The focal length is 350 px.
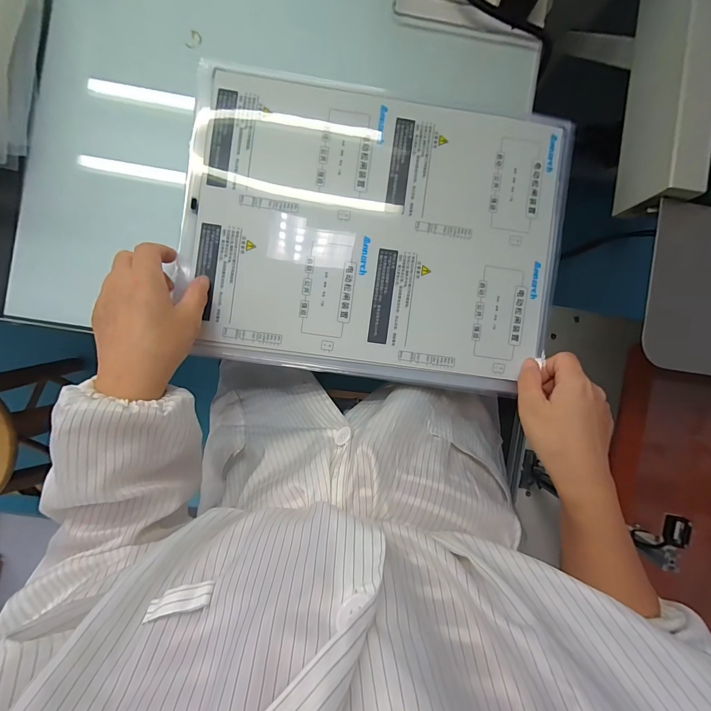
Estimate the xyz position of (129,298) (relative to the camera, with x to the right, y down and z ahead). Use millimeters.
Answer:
(-175, -44, 271)

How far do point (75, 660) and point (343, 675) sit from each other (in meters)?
0.118

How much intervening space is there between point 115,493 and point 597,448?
0.381 meters

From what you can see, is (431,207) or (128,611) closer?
(128,611)

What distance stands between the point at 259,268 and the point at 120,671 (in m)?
0.305

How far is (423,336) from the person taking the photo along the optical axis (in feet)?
1.194

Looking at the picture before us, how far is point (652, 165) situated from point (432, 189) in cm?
24.8

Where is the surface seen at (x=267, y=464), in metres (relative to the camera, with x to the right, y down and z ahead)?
(-0.082, 0.102, 0.328)

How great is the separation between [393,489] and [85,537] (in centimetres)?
24.1

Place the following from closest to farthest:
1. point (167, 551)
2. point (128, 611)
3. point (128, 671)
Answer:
point (128, 671) → point (128, 611) → point (167, 551)

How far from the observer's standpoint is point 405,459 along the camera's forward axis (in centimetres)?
30.5

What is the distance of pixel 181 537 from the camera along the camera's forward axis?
0.213m

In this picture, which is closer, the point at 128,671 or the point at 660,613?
the point at 128,671

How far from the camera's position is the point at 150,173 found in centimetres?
57.0

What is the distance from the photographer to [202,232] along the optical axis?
13.84 inches

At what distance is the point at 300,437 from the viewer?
34.4 centimetres

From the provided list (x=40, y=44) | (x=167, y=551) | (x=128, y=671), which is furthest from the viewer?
(x=40, y=44)

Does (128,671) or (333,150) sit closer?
(128,671)

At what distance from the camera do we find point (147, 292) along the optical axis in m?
0.274

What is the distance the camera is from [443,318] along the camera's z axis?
36.4cm

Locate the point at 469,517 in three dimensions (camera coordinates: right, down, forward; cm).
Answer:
(9.2, 13.1, 28.3)

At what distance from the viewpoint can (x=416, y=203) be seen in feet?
1.184

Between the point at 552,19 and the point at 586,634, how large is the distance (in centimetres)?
96.8
